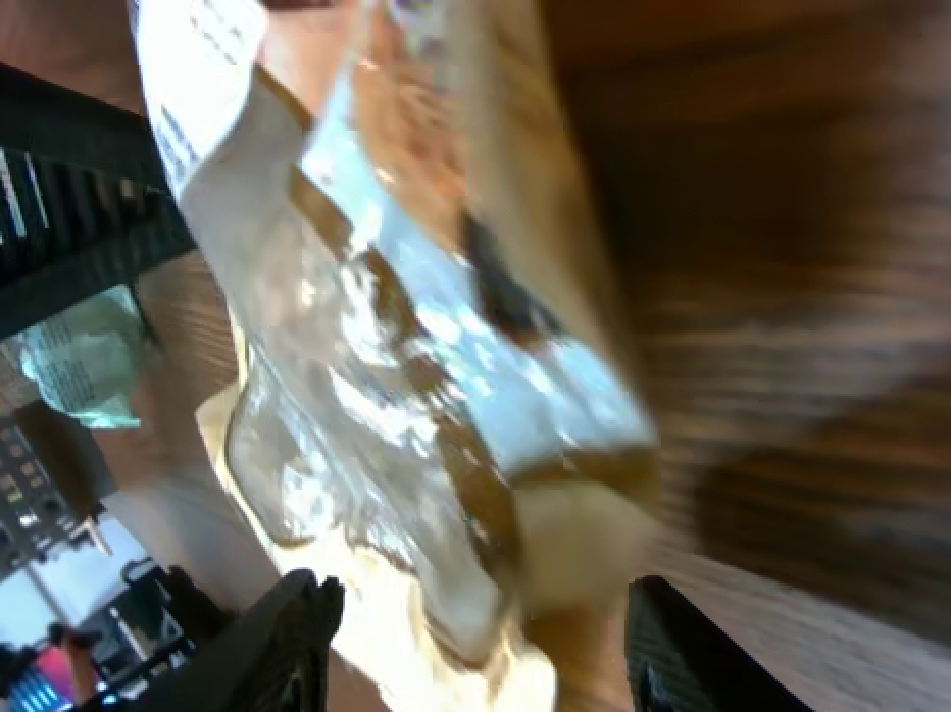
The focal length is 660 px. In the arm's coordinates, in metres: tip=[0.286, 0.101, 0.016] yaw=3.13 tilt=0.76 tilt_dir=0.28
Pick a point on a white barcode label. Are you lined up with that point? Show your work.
White barcode label: at (201, 33)
Going straight down, the gripper lands at: (543, 557)
Gap right in the image ≈ -0.061 m
Gap up in the image ≈ 0.067 m
Image right, in the arm's axes = (cos(yaw), sin(yaw)) = (cos(3.13), sin(3.13)) = (-1.000, 0.012)
Image up, in the arm's axes = (-sin(yaw), cos(yaw)) = (-0.012, -1.000)
Move = gap right · image right + gap up · image up = -0.061 · (-1.000, 0.012) + 0.067 · (-0.012, -1.000) = (0.060, -0.068) m
New position = tip + move = (0.286, 0.101) + (0.060, -0.068) = (0.346, 0.033) m
Length of the move = √(0.060² + (-0.068)²) = 0.091 m
Lined up (within 0.02 m)? 0.091 ≥ 0.02, so no
